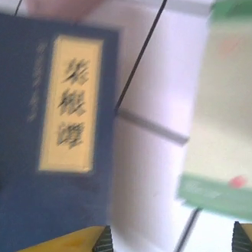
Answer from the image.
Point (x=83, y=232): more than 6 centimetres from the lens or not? Yes
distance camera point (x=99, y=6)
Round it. 29 centimetres, roughly.
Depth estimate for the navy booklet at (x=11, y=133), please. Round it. 20 centimetres from the camera.
